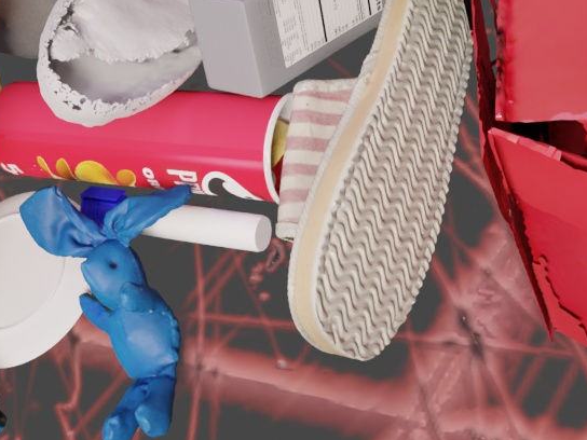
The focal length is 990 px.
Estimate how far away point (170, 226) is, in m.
0.634
